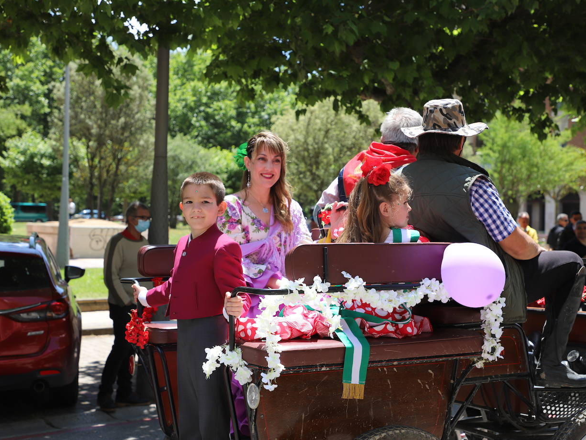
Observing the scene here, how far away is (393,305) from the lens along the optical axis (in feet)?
9.52

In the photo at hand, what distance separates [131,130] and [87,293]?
614 inches

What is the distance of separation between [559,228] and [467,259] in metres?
11.7

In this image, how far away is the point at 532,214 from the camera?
51285 mm

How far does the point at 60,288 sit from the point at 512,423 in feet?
13.5

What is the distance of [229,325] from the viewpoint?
9.31 feet

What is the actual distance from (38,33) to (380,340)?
5.84 m

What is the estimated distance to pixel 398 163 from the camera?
4040mm

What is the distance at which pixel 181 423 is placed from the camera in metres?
3.24

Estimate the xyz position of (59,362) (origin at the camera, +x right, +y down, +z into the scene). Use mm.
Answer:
(-2006, 1224, 5832)

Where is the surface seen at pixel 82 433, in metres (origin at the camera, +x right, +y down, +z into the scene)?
(-1.73, 1.75, 5.56)

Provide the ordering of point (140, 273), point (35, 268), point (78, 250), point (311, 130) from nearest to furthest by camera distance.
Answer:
point (140, 273) < point (35, 268) < point (78, 250) < point (311, 130)

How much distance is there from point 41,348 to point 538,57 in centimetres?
644

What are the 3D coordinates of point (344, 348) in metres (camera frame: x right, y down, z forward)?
(0.21, 0.53, 2.74)

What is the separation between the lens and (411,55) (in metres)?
7.91

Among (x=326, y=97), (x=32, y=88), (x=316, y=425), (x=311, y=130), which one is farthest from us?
(x=32, y=88)

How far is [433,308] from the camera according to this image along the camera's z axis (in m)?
3.37

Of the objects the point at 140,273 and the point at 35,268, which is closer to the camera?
the point at 140,273

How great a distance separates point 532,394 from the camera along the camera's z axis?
3.52 metres

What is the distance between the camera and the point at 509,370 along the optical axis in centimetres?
342

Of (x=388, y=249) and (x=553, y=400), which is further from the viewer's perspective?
(x=553, y=400)

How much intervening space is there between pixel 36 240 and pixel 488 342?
489cm

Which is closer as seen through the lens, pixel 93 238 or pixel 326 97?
pixel 326 97
